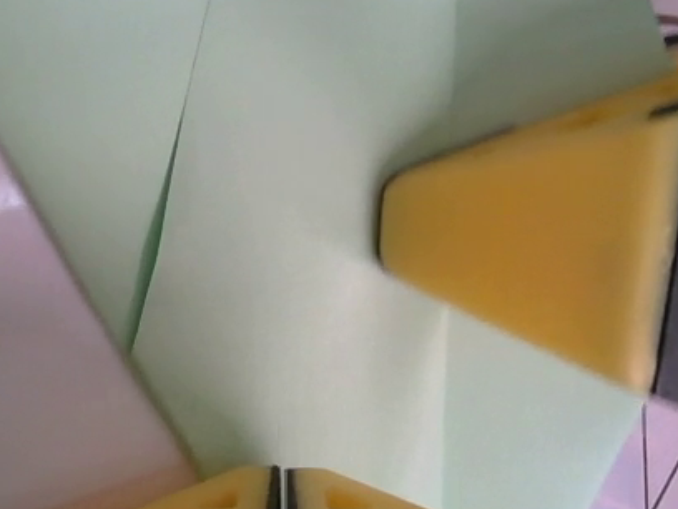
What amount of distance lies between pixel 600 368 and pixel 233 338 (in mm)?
50

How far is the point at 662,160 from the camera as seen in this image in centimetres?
7.8

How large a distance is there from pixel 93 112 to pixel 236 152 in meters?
0.024

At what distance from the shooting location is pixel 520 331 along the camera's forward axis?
9.3 centimetres

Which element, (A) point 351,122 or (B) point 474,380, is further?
(B) point 474,380

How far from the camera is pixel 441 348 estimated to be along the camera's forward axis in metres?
0.141

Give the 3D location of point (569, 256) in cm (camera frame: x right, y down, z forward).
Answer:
(2.9, 0.0, 8.6)

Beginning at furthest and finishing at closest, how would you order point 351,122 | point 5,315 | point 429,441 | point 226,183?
1. point 429,441
2. point 351,122
3. point 226,183
4. point 5,315

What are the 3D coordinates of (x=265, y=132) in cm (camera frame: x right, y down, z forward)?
(-1.1, -1.9, 10.0)

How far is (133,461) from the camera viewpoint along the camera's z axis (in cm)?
8.3

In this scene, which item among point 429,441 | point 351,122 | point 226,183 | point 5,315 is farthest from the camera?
point 429,441

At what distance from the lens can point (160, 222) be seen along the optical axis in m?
0.086

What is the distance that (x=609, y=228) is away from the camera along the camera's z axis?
8.3 cm

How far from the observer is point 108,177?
3.13 inches

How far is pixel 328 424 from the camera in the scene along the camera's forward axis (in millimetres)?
114

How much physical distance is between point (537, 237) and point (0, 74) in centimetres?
6.8

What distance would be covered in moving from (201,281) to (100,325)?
0.017 meters

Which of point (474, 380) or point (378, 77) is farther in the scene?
point (474, 380)

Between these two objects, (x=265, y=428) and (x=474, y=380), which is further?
(x=474, y=380)

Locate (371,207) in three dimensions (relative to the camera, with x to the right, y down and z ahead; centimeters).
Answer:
(0.6, -0.9, 12.1)

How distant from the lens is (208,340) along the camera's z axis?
93 mm

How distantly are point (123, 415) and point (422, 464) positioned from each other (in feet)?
0.252
